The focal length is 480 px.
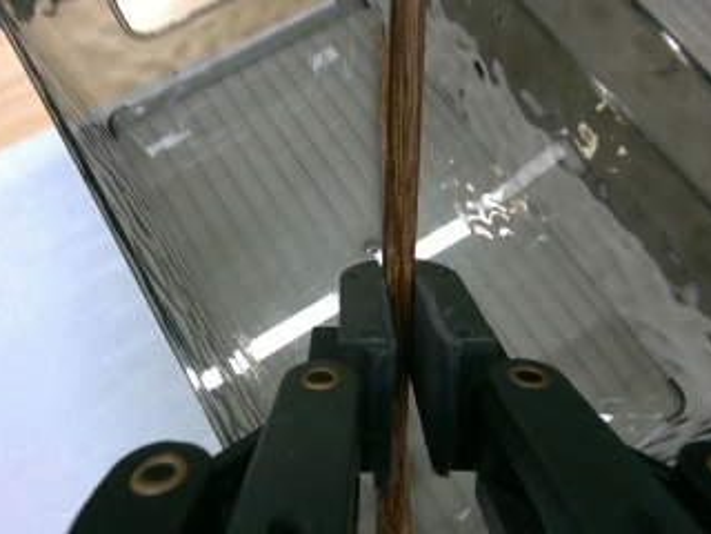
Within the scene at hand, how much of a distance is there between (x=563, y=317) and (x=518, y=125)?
0.084 m

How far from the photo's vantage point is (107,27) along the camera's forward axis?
0.662ft

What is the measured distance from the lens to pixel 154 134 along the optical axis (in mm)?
234

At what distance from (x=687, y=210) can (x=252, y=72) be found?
0.200 metres

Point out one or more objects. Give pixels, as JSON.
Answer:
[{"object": "matt brown wooden chopstick", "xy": [401, 143]}]

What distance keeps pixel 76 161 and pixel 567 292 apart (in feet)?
0.638

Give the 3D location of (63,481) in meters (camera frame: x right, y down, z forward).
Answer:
(-0.114, 0.084, 0.187)

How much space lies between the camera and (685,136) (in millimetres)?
171

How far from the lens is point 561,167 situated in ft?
0.634

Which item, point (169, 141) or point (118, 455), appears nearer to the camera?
point (118, 455)

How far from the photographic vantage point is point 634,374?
20.1cm

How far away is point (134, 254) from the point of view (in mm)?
139

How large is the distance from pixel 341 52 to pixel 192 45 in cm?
7.4

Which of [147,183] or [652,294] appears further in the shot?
[147,183]

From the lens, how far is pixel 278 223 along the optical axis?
0.220 metres

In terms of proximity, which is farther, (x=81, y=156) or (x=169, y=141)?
(x=169, y=141)

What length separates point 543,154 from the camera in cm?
20.0

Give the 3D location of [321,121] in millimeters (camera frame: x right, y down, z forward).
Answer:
(-17, -71, 236)
